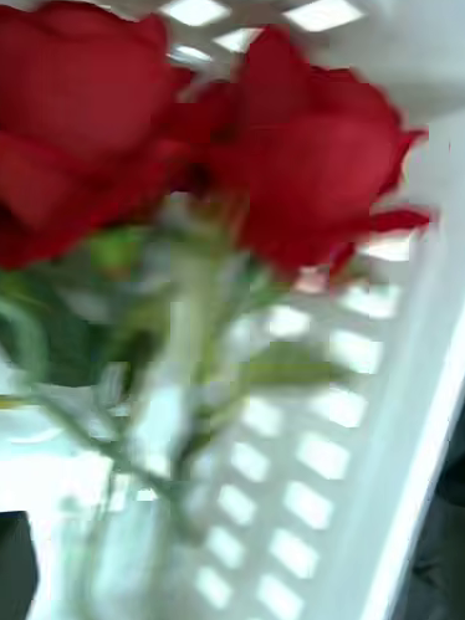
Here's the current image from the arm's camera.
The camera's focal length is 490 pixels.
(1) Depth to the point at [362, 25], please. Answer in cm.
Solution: The point at [362, 25] sits about 15.2 centimetres away.
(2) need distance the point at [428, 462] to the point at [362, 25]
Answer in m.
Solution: Straight line: 0.165 metres.
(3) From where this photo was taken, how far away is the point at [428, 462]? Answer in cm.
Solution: Roughly 20.1 centimetres.
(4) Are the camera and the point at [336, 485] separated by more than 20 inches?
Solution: no
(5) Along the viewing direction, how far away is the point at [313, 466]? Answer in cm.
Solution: Its depth is about 23.4 centimetres.
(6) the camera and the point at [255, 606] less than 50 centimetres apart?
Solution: yes
